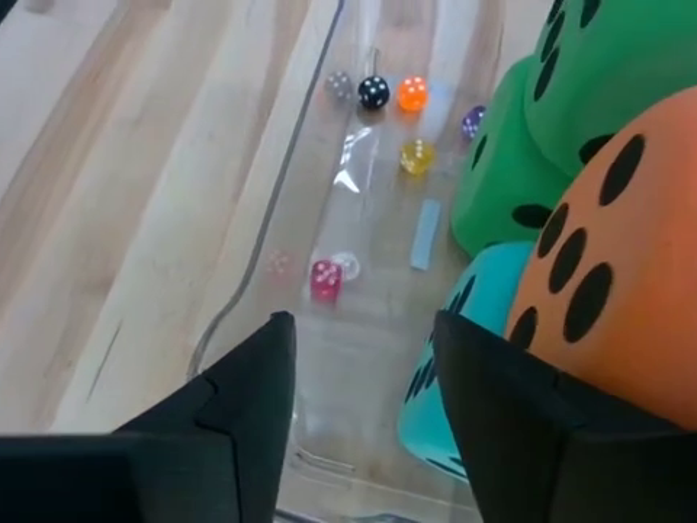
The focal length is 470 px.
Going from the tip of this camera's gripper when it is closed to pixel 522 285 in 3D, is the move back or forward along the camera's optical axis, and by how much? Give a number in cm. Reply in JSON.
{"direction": "forward", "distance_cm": 2.5}

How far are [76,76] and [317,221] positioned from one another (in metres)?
0.177

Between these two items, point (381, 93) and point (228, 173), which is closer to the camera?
point (228, 173)

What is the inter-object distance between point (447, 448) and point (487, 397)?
0.260 ft

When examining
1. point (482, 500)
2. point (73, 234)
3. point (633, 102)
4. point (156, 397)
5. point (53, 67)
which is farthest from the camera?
point (53, 67)

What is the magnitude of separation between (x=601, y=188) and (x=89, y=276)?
0.223 m

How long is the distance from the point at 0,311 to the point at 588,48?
0.859ft

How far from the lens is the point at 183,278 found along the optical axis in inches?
9.17

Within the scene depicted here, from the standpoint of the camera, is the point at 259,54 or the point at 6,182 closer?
the point at 6,182

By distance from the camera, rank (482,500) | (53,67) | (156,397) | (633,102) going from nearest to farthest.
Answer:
1. (482,500)
2. (633,102)
3. (156,397)
4. (53,67)

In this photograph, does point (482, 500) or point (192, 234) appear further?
point (192, 234)

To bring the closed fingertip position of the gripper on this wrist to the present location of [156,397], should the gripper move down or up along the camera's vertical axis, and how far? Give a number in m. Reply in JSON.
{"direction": "down", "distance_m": 0.043}

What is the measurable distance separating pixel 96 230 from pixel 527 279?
0.690ft

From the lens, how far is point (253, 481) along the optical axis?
0.228ft

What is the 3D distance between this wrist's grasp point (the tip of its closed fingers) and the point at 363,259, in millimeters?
137

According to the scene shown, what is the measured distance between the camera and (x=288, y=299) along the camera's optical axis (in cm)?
23.3

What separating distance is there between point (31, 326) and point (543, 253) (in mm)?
224

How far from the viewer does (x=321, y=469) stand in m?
0.203

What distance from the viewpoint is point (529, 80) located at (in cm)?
17.5

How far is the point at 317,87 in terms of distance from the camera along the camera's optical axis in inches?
11.39

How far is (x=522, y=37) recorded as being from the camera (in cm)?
32.1

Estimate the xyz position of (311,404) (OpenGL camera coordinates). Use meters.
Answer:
(-0.017, -0.065, -0.214)

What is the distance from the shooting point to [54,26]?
294mm

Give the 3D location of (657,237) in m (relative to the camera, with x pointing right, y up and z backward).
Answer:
(0.050, 0.004, -0.078)

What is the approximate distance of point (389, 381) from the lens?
0.724 ft

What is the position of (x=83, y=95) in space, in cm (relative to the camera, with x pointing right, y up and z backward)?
(-15.8, 9.9, -27.4)

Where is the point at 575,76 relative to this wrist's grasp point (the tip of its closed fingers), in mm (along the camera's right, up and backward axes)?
(59, 71, -27)
